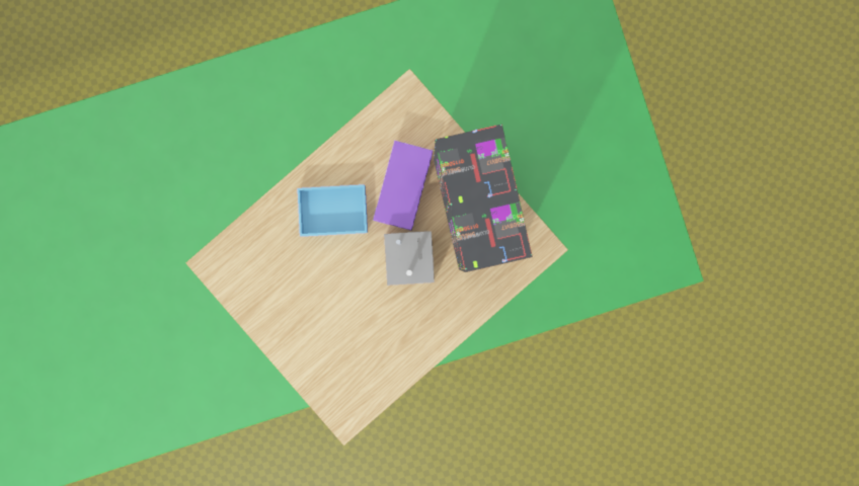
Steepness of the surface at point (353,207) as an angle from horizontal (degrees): 0°
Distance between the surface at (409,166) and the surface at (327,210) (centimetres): 14.6 centimeters
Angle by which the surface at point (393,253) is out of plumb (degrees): 90°
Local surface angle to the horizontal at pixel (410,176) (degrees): 0°
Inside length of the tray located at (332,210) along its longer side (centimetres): 9.7 centimeters
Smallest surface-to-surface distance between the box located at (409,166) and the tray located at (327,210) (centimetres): 1.1 centimeters
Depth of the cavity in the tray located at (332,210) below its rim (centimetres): 1.9 centimeters
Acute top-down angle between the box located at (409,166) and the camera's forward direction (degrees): 11°
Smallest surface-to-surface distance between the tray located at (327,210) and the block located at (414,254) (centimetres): 2.8 centimeters
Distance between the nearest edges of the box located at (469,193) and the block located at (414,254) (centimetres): 2.9 centimeters
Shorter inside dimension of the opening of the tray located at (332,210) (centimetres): 6.7 centimeters
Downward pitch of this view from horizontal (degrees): 89°
